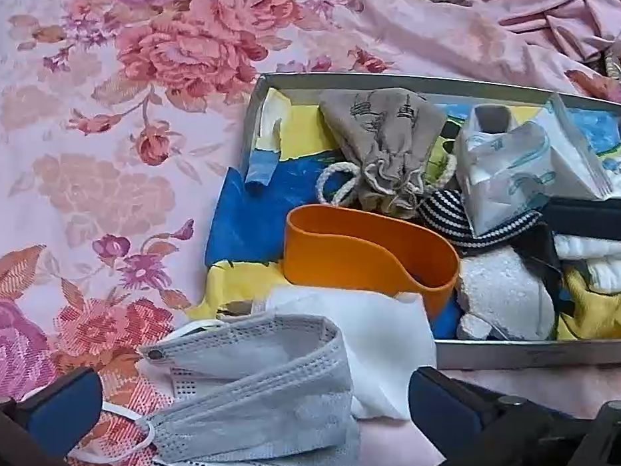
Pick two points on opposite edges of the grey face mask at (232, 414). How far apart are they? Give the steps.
True size ≈ 7.6 cm
Opposite edges: (150, 421), (350, 406)
Size in the image = √((350 - 150)² + (421 - 406)²) = 201 px
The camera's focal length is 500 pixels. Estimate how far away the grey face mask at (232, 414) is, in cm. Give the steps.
Depth = focal length · true size / size in the image = 500 · 7.6 / 201 = 18.9 cm
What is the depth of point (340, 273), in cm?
25.9
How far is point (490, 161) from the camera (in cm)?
25.5
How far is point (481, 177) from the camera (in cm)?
25.7
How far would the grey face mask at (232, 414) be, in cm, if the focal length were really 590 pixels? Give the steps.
Depth = focal length · true size / size in the image = 590 · 7.6 / 201 = 22.3 cm
